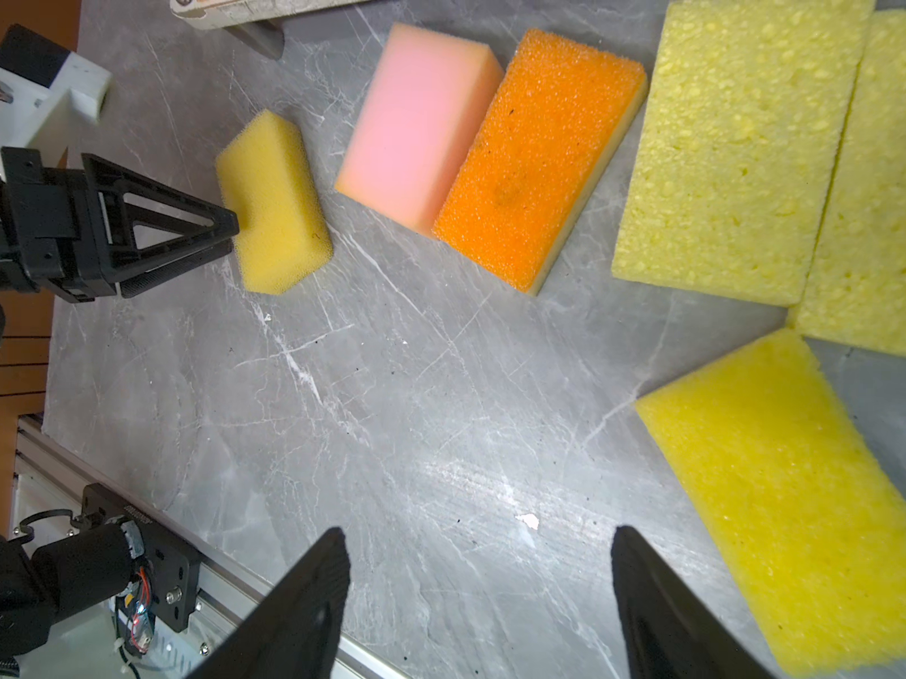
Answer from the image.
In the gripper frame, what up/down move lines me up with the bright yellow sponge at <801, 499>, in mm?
down: 38 mm
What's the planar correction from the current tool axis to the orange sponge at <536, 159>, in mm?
right: 32 mm / up: 72 mm
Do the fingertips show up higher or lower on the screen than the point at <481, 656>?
higher
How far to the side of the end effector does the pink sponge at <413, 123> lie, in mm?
left: 35 mm
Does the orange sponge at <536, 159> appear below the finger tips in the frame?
no
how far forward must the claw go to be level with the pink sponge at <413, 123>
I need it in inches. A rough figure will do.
~7 in
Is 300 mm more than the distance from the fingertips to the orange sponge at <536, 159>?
yes
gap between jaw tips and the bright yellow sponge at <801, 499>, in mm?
~142 mm
